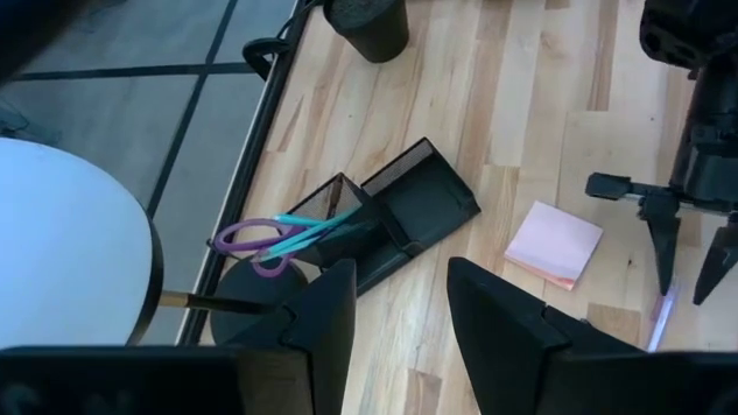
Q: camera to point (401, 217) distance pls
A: 496 mm
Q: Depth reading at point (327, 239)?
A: 424 mm
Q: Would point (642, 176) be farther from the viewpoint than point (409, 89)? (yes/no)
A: no
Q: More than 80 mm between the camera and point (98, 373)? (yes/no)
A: no
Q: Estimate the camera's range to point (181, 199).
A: 1864 mm
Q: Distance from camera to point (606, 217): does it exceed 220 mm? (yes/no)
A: yes
